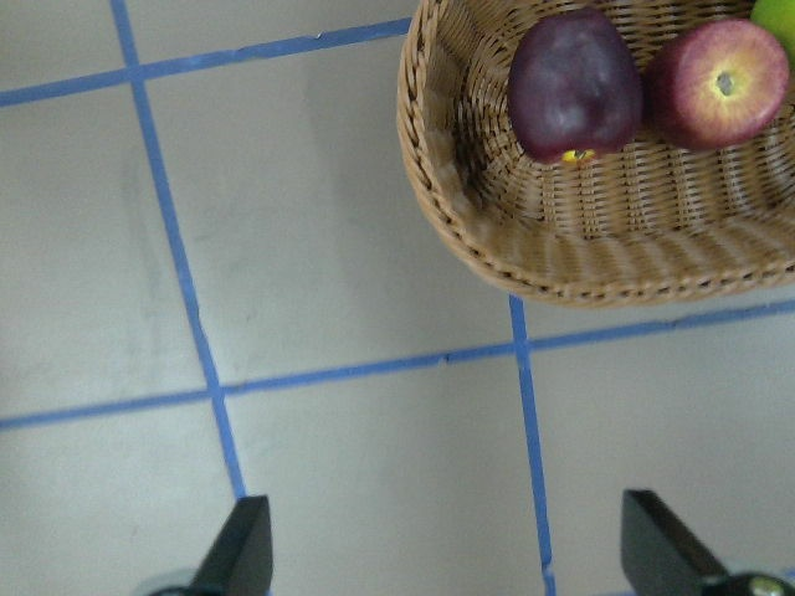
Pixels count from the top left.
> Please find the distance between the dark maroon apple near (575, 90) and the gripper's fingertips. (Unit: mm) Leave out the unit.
250
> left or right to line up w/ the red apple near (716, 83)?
right
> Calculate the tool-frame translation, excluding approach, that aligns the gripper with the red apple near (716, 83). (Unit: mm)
166 right and 159 up
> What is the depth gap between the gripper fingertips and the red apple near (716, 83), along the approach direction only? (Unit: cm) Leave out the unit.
18.4
